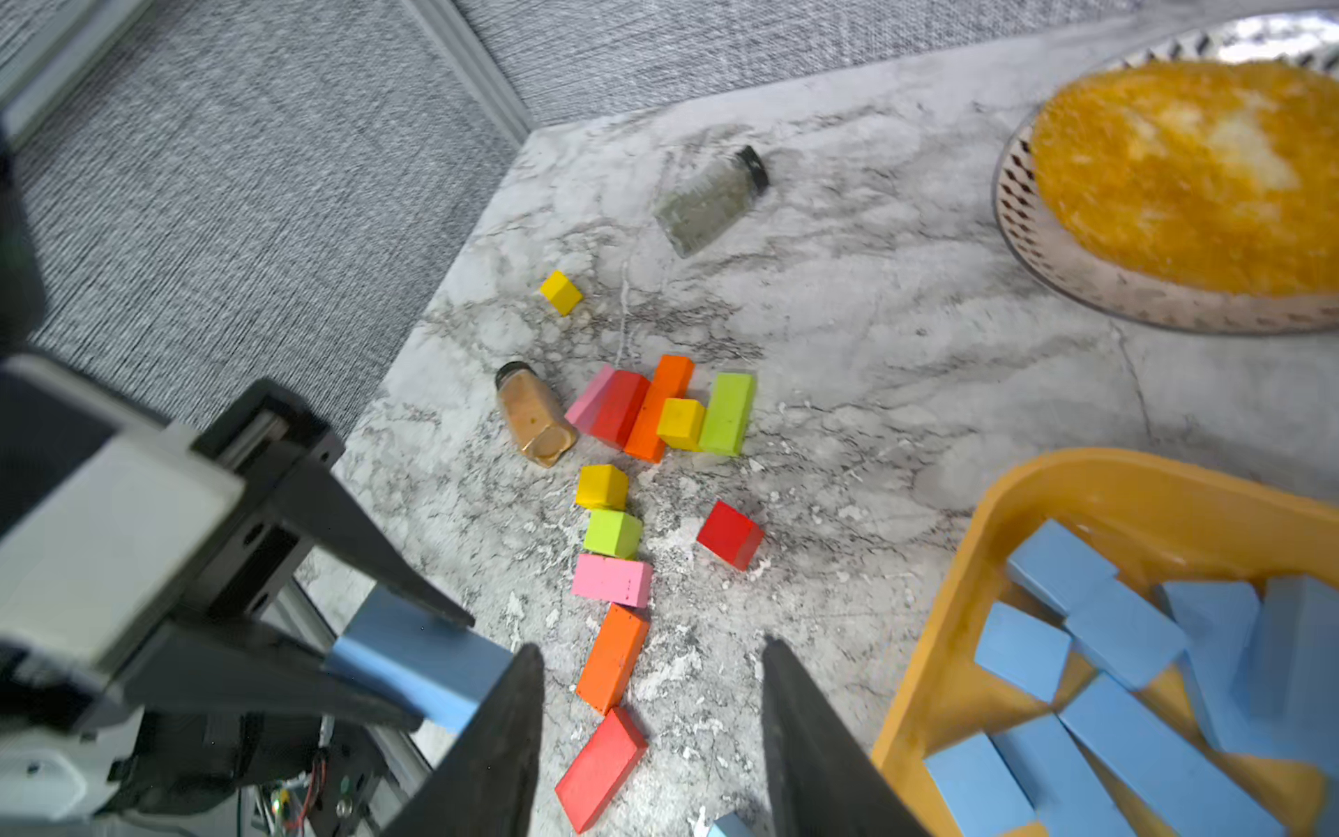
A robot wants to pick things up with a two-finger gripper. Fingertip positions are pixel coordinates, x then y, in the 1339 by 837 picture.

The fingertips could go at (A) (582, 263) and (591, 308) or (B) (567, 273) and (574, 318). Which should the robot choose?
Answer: B

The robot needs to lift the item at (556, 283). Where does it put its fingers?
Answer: [[550, 315], [581, 282]]

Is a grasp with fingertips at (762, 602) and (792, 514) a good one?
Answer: No

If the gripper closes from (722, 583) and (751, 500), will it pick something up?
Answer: Yes

